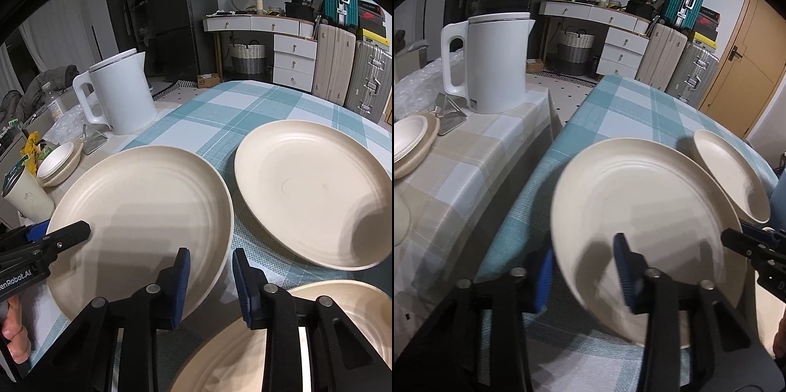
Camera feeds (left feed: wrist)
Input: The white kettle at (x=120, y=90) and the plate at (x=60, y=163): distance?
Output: around 25.3 cm
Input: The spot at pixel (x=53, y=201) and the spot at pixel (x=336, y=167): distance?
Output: around 61.8 cm
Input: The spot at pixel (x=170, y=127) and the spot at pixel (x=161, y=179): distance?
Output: around 13.1 cm
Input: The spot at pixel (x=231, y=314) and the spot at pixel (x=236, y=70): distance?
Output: around 207.1 cm
